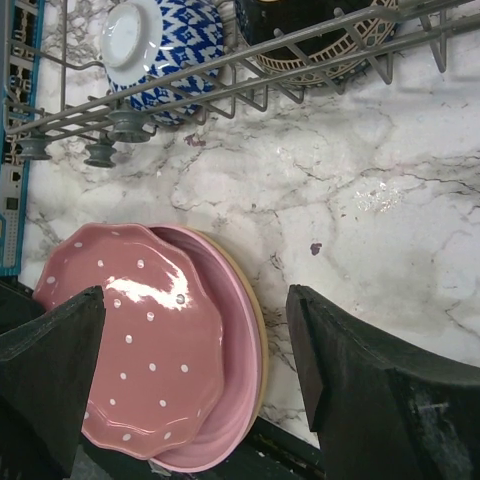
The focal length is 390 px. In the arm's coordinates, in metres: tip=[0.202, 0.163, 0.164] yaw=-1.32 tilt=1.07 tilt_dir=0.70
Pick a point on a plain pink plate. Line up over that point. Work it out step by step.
Plain pink plate: at (224, 429)
Going straight down, the gripper lands at: (342, 277)
Error right in the image ≈ -0.077 m
Error up in the image ≈ -0.109 m
Image right, in the arm's axes = (cos(yaw), sin(yaw)) = (cos(-1.32), sin(-1.32)) = (0.248, -0.969)
Image up, in the arm's axes = (-sin(yaw), cos(yaw)) = (0.969, 0.248)
Move = error right × image right + error up × image up = -0.077 × (0.248, -0.969) + (-0.109) × (0.969, 0.248) = (-0.125, 0.048) m
Target = tip + move = (0.202, 0.163) + (-0.125, 0.048) = (0.077, 0.211) m
Length of the move = √((-0.125)² + 0.048²) = 0.134 m
Lined up before the move (within 0.02 m)? 0.134 ≥ 0.02, so no
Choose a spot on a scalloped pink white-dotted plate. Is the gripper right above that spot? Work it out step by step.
Scalloped pink white-dotted plate: at (157, 382)
Going straight down, the gripper lands at: (342, 277)
Error right in the image ≈ -0.150 m
Error up in the image ≈ -0.090 m
Image right, in the arm's axes = (cos(yaw), sin(yaw)) = (cos(-1.32), sin(-1.32)) = (0.248, -0.969)
Image up, in the arm's axes = (-sin(yaw), cos(yaw)) = (0.969, 0.248)
Move = error right × image right + error up × image up = -0.150 × (0.248, -0.969) + (-0.090) × (0.969, 0.248) = (-0.124, 0.123) m
Target = tip + move = (0.202, 0.163) + (-0.124, 0.123) = (0.078, 0.286) m
Length of the move = √((-0.124)² + 0.123²) = 0.175 m
Lined up (within 0.02 m)? 0.175 ≥ 0.02, so no
